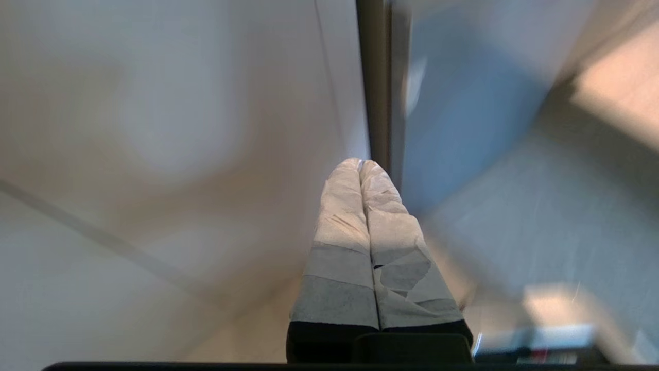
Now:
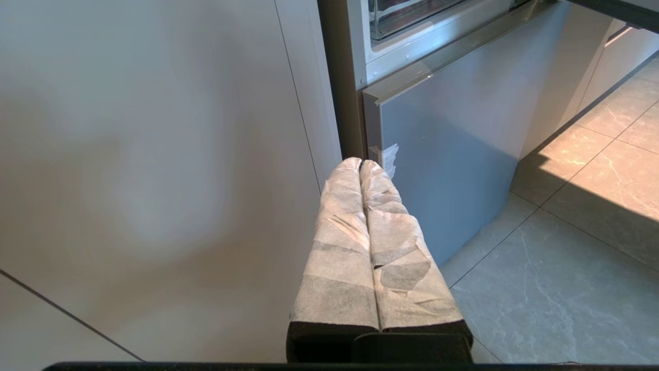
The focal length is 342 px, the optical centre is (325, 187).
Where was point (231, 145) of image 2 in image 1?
[243, 66]
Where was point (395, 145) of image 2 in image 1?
[422, 70]
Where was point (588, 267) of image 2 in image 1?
[606, 198]
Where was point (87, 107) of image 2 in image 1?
[77, 24]
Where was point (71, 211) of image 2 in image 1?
[80, 140]
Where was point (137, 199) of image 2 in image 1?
[147, 127]
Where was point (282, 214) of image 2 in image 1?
[298, 140]
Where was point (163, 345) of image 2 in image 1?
[186, 261]
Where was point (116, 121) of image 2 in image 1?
[113, 40]
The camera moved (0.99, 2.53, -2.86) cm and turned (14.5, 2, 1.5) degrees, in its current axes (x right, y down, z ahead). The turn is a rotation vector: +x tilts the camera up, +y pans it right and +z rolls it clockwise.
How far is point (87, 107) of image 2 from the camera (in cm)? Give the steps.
Match in image 1: (77, 24)
Lens distortion: small
Without the rotation = (77, 24) rotated by (-14.5, -2, -1.5) degrees = (76, 124)
Shift in y = 124 - 107 = 17 px
Pixels from centre = 124 - 187 = -63 px
Depth = (focal length × move down - pixels from centre × move ahead) / shift = (342 × 2.53 - (-63) × (-2.86)) / 17 = (865.26 - 180.18) / 17 = 685.08 / 17 = 40.3 cm
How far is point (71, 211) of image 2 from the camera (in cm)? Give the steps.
Match in image 1: (80, 140)
Lens distortion: small
Without the rotation = (80, 140) rotated by (-14.5, -2, -1.5) degrees = (61, 234)
Shift in y = 234 - 211 = 23 px
Pixels from centre = 234 - 187 = 47 px
Depth = (focal length × move down - pixels from centre × move ahead) / shift = (342 × 2.53 - 47 × (-2.86)) / 23 = (865.26 - (-134.42)) / 23 = 999.68 / 23 = 43.5 cm
